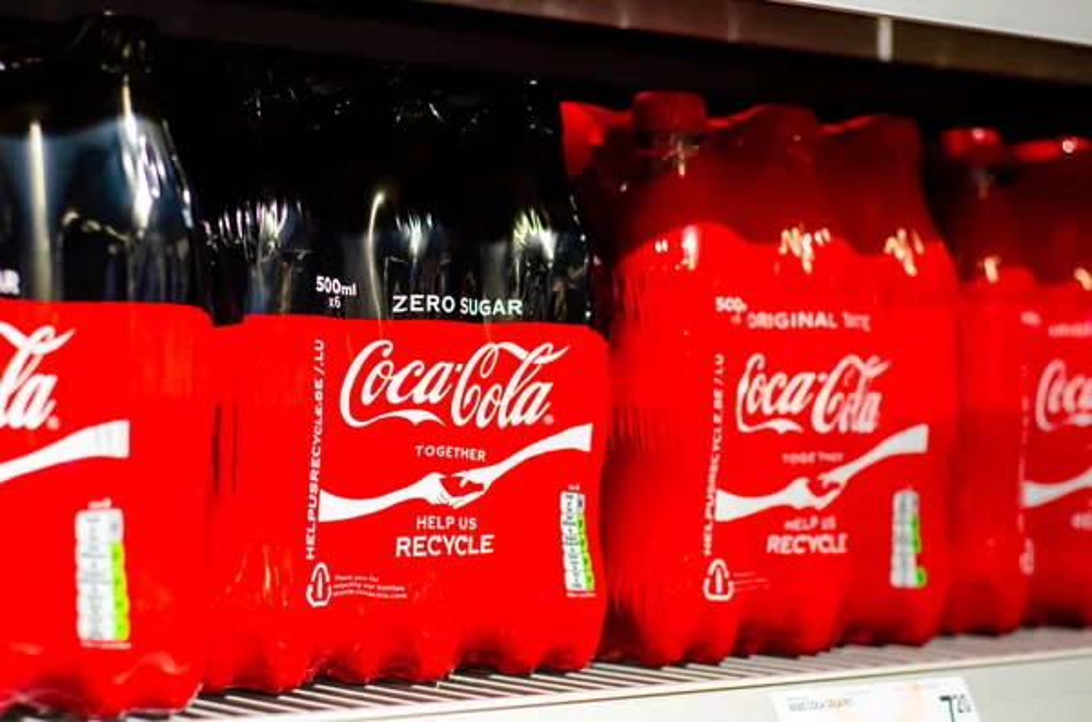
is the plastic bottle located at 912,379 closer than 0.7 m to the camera nope
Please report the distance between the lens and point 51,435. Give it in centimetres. 75.7 cm.
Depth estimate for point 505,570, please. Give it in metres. About 0.858 m.
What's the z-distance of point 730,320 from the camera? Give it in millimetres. That's 898 mm.
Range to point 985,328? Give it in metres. Maybe 0.978 m.
